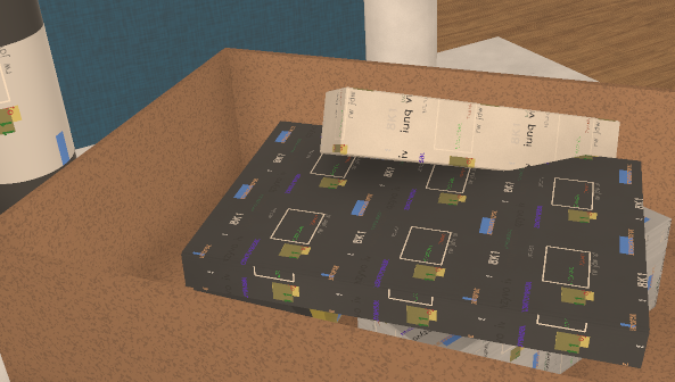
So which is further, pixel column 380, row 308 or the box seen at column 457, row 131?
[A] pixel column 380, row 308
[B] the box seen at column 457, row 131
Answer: [B] the box seen at column 457, row 131
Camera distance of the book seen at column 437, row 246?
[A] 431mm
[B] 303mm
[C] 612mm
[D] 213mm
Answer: [A] 431mm
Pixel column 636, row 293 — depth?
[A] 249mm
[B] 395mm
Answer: [B] 395mm
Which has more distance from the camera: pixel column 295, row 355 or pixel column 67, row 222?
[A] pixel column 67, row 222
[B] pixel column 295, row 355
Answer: [A] pixel column 67, row 222
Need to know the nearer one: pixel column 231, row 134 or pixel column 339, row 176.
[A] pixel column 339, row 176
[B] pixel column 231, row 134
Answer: [A] pixel column 339, row 176
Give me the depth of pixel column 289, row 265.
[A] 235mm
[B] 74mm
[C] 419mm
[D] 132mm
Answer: [C] 419mm
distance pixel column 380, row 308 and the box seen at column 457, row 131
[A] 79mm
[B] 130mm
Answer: [B] 130mm
